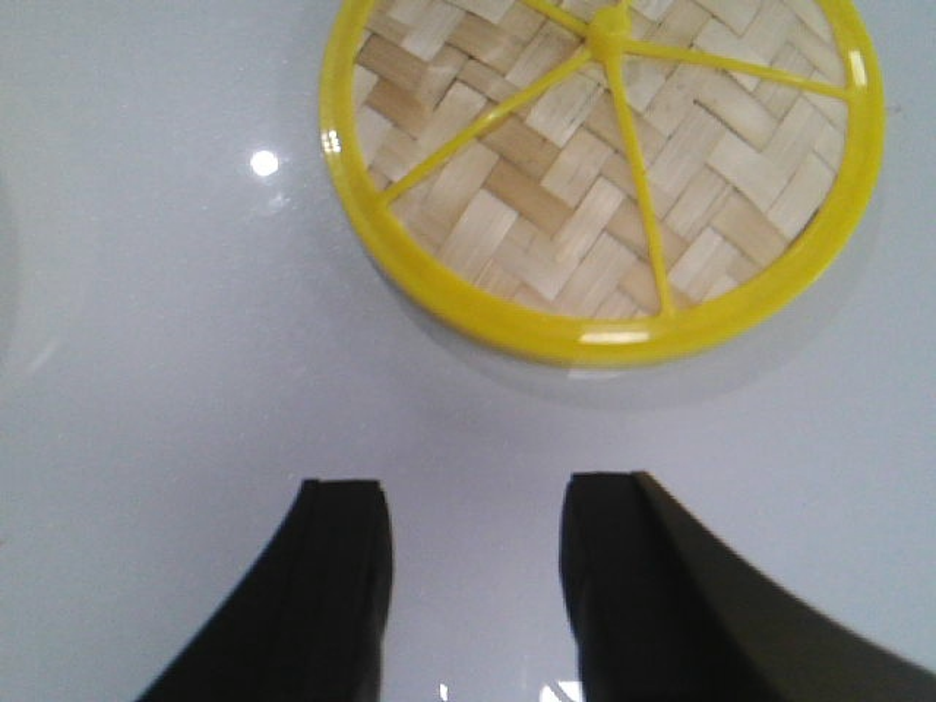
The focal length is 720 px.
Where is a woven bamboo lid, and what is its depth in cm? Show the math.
Pixel: (595, 182)
Edges: (337, 182), (872, 182)
Span in pixels = 872 - 337 = 535 px
Actual span ~ 20.1 cm
Distance from the camera = focal length * actual span / span in pixels = 720 * 20.1 / 535 = 27.1 cm
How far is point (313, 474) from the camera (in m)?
0.27
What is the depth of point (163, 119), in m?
0.30
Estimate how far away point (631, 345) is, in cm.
25.5
